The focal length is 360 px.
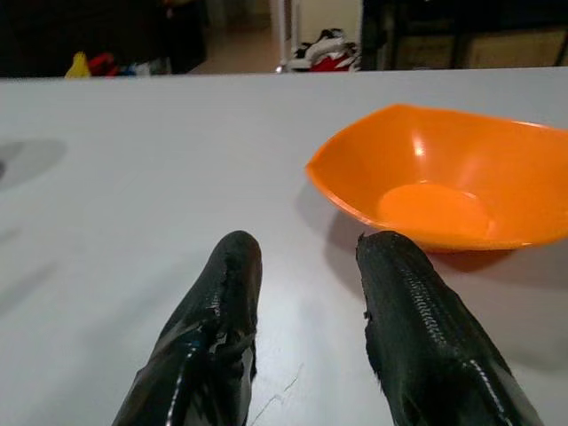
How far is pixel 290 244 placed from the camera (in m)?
0.286

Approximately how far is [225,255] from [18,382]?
0.718 feet

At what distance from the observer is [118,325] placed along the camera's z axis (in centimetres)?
23.9

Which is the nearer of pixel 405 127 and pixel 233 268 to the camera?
pixel 233 268

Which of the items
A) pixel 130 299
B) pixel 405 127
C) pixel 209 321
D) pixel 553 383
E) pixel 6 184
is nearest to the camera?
pixel 209 321

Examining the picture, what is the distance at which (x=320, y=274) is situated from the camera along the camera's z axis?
0.258 m

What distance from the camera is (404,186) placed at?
0.325 metres

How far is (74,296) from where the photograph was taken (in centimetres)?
26.4

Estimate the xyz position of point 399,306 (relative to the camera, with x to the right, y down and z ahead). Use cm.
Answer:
(2.2, 1.9, 7.0)

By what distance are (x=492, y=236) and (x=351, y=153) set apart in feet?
0.414

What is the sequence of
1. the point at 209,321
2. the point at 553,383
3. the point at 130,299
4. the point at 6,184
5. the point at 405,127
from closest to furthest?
the point at 209,321, the point at 553,383, the point at 130,299, the point at 405,127, the point at 6,184

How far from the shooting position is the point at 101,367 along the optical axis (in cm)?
21.7

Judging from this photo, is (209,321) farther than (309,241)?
No

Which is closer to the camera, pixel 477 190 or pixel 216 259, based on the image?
pixel 216 259

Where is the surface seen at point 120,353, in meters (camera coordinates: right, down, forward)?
(-0.102, 0.089, 0.223)

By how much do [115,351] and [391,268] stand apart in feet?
0.683

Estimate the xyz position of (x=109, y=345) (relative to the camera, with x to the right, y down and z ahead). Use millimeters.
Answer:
(-111, 86, 228)

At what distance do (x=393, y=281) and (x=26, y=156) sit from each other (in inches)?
21.72

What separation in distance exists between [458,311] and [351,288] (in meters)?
0.185

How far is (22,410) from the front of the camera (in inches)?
8.00

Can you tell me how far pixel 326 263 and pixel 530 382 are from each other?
13.5 cm

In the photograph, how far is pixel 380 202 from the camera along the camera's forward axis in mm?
312

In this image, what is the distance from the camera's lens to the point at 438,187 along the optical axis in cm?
31.8
